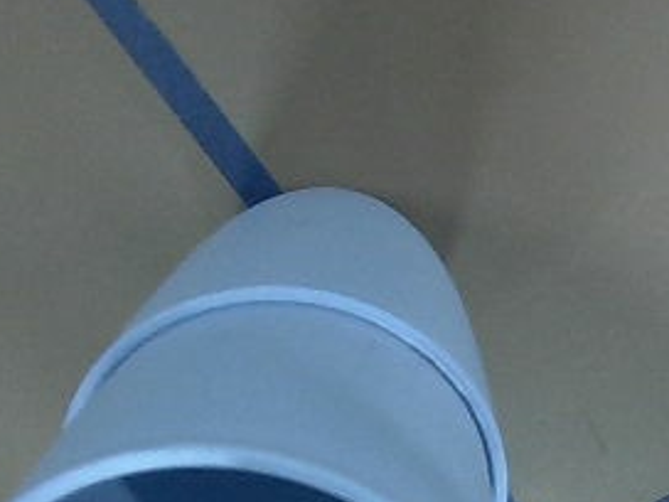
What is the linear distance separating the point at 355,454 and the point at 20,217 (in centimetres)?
17.4

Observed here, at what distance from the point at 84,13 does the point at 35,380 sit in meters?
0.100

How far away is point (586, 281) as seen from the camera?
28.8cm

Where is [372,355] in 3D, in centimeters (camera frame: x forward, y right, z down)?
(18.6, 0.6, 1.7)

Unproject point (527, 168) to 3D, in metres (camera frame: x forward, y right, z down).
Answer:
(0.280, 0.047, -0.020)

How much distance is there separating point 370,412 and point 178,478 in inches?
3.38

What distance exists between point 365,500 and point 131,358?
2.32 inches

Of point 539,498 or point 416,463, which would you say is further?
point 539,498

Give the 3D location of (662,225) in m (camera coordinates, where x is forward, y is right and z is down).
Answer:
(0.280, 0.082, -0.007)

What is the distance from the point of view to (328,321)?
191 mm

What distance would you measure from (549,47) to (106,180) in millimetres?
114

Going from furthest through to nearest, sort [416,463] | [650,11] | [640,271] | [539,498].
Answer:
[539,498] > [640,271] > [650,11] > [416,463]

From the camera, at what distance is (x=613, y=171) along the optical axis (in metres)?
0.277

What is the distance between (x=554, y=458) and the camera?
307mm

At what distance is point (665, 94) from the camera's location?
0.883 ft

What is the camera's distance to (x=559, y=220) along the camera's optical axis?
28.4cm

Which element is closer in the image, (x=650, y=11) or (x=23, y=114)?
(x=650, y=11)

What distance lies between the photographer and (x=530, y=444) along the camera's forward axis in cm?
30.7

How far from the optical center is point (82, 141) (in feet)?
0.968

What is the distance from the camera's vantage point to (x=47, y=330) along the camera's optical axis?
315 mm

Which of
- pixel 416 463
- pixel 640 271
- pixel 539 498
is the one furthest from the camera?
pixel 539 498

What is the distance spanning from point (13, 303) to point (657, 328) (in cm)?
16.9
